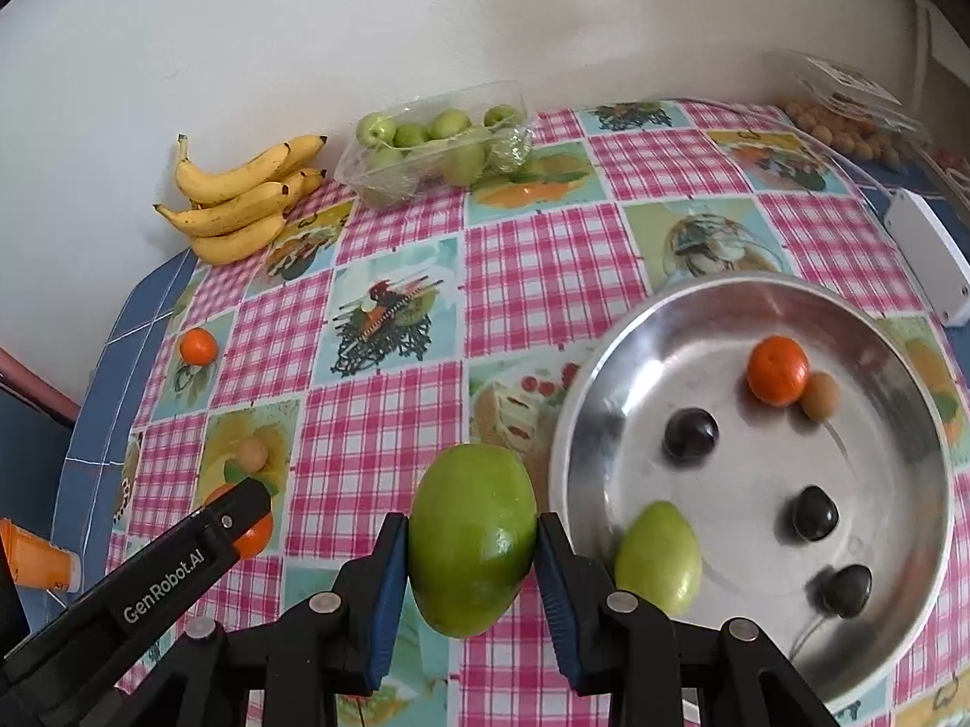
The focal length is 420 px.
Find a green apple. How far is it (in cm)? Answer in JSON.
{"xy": [448, 121], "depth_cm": 34.5}
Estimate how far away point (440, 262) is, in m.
0.31
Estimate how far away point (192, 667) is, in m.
0.05
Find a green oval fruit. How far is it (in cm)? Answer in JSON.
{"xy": [475, 514], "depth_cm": 10.2}
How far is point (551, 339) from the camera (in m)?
0.25
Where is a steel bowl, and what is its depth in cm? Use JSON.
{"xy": [682, 348], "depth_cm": 21.1}
